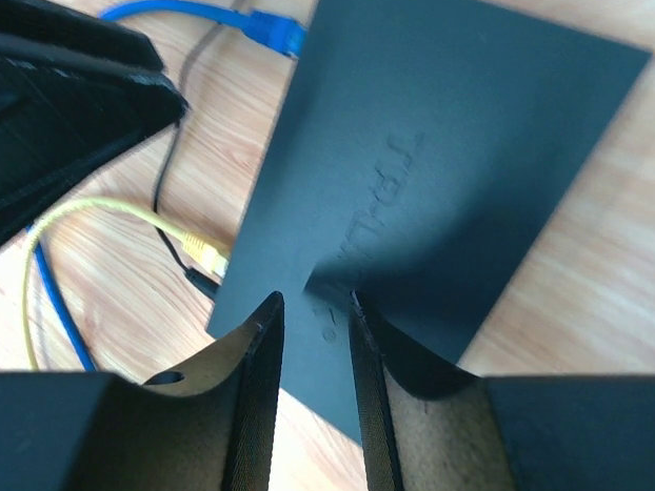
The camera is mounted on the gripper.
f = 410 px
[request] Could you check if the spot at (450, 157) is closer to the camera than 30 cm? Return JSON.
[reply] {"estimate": true}
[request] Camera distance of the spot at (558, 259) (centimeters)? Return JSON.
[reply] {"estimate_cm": 14.3}
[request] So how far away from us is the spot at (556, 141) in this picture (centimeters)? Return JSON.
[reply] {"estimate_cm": 11.5}
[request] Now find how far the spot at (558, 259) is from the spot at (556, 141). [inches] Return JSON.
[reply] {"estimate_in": 1.9}
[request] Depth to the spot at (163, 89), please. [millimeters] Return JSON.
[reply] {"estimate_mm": 98}
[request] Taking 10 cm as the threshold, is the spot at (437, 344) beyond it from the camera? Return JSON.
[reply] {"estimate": true}
